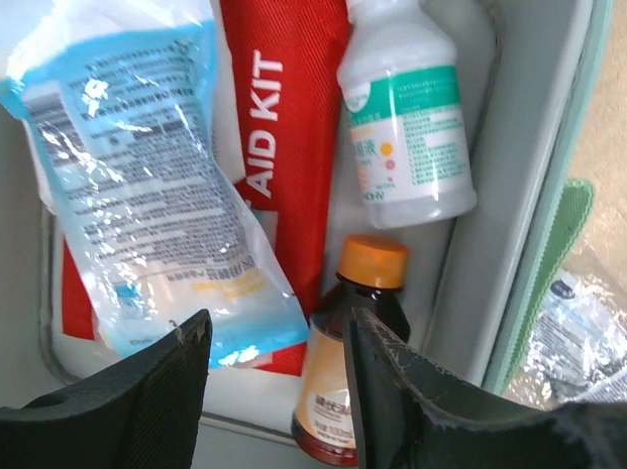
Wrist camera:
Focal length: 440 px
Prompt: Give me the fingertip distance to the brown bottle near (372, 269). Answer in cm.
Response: 4.8

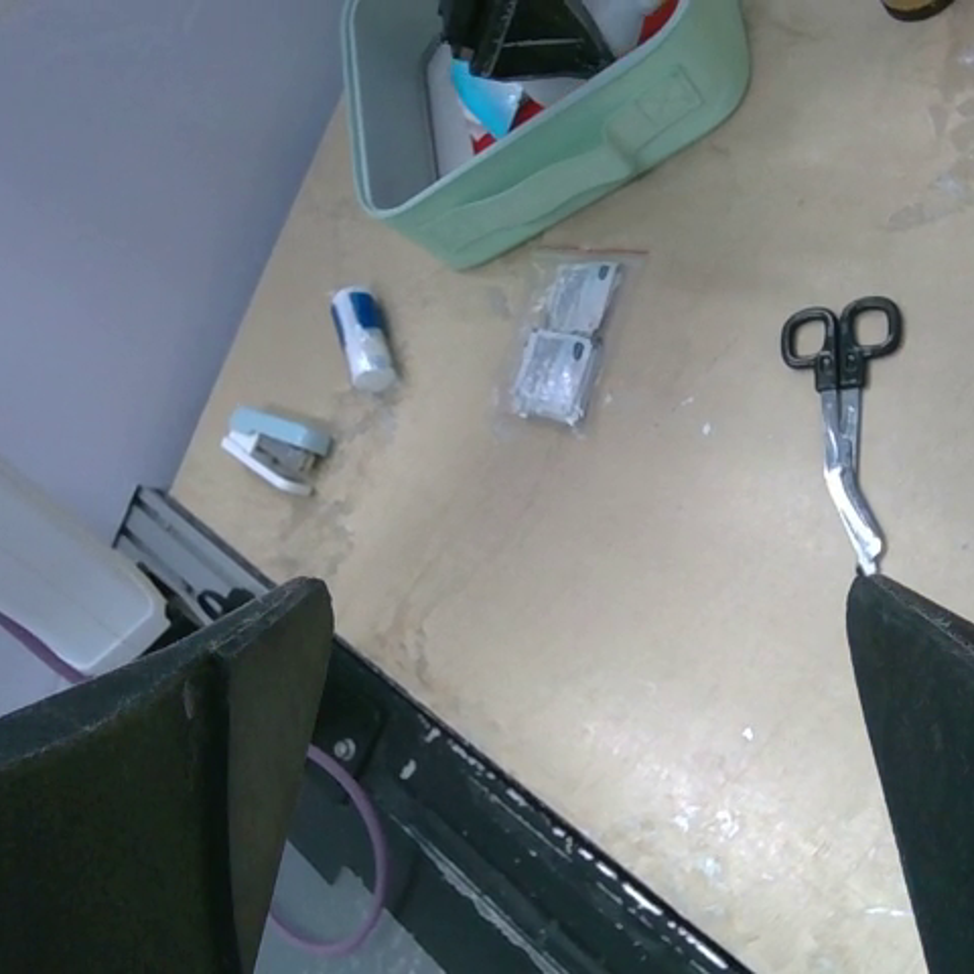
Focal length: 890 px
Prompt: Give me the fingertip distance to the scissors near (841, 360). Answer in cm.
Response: 33.9

